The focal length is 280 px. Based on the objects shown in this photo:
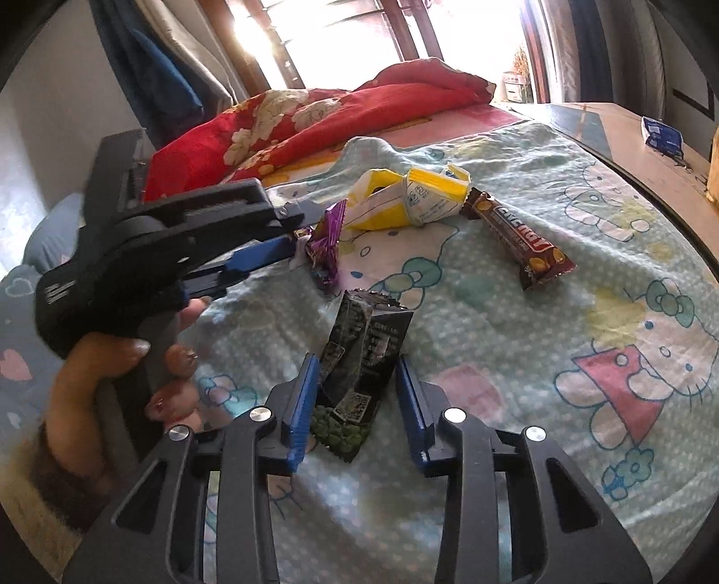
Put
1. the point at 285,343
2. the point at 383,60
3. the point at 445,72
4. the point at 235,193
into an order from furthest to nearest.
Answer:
1. the point at 383,60
2. the point at 445,72
3. the point at 285,343
4. the point at 235,193

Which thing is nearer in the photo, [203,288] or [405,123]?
[203,288]

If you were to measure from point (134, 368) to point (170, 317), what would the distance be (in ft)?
0.10

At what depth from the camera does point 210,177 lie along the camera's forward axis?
444 mm

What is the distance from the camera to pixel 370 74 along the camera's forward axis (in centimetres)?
117.5

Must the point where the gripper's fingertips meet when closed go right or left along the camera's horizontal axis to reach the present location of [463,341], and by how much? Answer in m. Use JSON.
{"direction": "right", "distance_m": 0.049}

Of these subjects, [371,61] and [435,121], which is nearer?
[435,121]

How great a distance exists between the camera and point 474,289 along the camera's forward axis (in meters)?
0.14

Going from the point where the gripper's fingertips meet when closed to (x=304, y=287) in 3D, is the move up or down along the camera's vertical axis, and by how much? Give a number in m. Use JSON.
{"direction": "up", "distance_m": 0.042}

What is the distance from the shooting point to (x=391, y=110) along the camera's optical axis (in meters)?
0.36

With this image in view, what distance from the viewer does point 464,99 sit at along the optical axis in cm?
34.6

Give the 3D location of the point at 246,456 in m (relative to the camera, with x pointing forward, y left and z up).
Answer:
(0.059, 0.029, -0.042)

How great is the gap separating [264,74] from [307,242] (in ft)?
5.00

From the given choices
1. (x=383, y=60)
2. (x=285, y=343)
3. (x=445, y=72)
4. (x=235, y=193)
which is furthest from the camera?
(x=383, y=60)

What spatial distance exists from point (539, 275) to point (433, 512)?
0.398ft

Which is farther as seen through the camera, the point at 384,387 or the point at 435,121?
the point at 435,121

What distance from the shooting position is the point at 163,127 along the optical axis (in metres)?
0.82

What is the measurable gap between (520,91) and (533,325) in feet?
9.78

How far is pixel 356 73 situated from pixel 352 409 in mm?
1653

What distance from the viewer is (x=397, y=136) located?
13.37 inches

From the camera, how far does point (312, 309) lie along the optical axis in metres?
0.17

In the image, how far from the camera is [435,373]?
4.67 inches

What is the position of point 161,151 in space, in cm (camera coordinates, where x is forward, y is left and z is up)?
(39.0, 39.1, 28.7)

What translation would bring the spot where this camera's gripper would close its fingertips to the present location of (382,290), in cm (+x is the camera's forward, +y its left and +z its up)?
(3.3, -1.4, 3.9)

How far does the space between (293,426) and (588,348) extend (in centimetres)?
12.6

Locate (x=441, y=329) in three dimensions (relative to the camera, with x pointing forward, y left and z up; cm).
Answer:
(13.2, -4.2, -1.7)

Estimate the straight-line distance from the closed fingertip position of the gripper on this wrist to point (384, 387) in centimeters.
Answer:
2.0
